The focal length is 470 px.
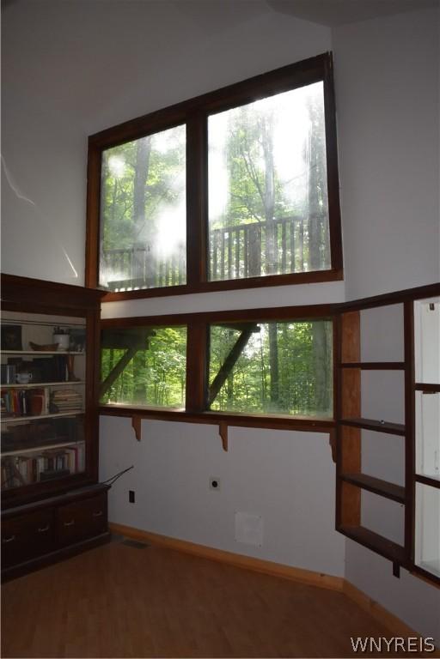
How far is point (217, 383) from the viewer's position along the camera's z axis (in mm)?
3902

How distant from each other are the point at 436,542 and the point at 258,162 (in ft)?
9.53

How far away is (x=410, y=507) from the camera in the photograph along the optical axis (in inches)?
92.3

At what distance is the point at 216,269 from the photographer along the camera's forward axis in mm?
3959

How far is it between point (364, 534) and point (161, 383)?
2.11m

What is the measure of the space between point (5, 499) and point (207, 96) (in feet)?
11.9

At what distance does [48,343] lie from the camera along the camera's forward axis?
12.9ft

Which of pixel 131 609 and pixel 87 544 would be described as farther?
pixel 87 544

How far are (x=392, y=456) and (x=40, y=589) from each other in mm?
2515

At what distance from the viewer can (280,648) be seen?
8.33 ft

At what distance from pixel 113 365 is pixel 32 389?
2.84 ft

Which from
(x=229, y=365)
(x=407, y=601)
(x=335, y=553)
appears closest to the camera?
(x=407, y=601)

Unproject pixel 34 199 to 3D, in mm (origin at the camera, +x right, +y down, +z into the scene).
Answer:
(-1649, -1159, 4160)

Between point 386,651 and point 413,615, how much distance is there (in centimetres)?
24

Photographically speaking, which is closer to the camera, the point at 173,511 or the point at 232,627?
the point at 232,627

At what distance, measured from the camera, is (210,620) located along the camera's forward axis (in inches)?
111

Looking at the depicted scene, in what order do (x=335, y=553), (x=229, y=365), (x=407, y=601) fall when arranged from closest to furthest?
1. (x=407, y=601)
2. (x=335, y=553)
3. (x=229, y=365)

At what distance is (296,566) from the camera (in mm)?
3357

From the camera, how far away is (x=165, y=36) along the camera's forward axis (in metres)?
3.91

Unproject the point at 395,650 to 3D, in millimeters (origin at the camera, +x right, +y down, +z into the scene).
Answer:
(953, 1745, 2533)

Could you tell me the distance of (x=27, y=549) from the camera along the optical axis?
11.4 feet

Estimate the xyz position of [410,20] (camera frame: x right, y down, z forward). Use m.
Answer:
(1.16, -1.88, 2.84)
